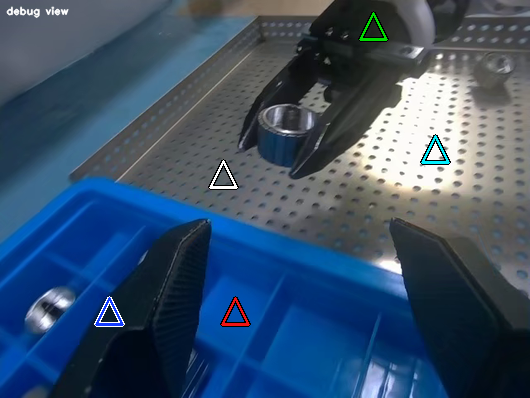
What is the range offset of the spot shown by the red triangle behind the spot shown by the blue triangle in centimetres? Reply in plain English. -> I'd say 14 centimeters.
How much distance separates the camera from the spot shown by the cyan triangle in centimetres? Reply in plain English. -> It's roughly 30 centimeters from the lens.
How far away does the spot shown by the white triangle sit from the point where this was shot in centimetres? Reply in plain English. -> Approximately 33 centimeters.
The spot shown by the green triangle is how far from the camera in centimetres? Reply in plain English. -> The depth is 17 centimeters.
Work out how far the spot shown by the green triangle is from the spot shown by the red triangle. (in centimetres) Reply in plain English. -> Roughly 19 centimeters.
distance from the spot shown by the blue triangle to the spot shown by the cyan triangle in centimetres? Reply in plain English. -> About 31 centimeters apart.
